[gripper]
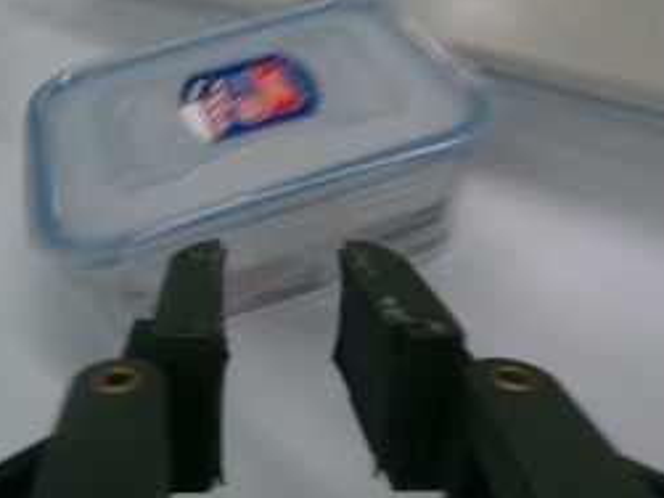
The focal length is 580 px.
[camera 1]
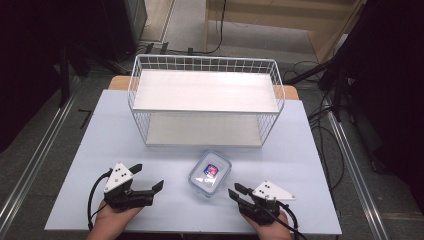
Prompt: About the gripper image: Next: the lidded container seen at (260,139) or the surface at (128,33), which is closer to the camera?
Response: the lidded container seen at (260,139)

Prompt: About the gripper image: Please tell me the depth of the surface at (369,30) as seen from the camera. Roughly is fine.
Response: 180 mm

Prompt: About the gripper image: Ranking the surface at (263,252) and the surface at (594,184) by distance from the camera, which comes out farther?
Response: the surface at (594,184)

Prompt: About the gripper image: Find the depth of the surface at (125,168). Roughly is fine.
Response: 146 mm

